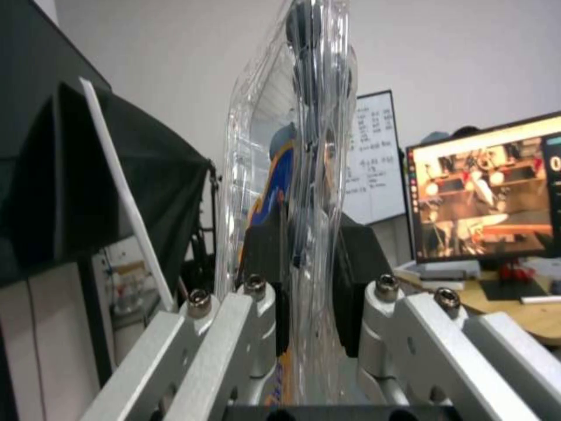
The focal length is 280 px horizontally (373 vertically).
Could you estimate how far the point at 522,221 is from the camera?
100.2cm

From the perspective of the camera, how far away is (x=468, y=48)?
2846 mm

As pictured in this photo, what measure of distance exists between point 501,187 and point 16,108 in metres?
1.508

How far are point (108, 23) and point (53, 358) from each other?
2377 mm

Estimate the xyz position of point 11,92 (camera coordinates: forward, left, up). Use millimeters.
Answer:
(693, 669, 227)

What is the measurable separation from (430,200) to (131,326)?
1.546 metres

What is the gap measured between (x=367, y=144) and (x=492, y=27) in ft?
5.453

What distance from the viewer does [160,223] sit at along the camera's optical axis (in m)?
1.096

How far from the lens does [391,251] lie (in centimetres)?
312.2

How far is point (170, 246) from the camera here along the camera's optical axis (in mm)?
1114

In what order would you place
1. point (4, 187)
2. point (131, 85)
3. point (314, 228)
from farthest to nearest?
point (131, 85), point (4, 187), point (314, 228)

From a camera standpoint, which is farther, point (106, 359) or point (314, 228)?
point (106, 359)

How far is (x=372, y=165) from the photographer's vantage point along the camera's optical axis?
8.809 feet

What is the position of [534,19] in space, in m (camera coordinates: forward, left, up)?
(2.942, -2.636, 1.531)

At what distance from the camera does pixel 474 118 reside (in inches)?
112.90

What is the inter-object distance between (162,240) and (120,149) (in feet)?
0.951

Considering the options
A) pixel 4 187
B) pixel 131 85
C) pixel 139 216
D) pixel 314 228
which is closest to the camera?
pixel 314 228

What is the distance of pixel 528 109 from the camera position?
294.9cm

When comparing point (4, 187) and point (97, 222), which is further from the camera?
point (97, 222)

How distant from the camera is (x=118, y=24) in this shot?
2466 millimetres

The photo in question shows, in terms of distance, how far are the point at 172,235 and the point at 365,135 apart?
205.8cm

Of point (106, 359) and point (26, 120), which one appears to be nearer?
point (26, 120)

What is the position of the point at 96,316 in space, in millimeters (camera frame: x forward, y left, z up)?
(1141, 753, -310)
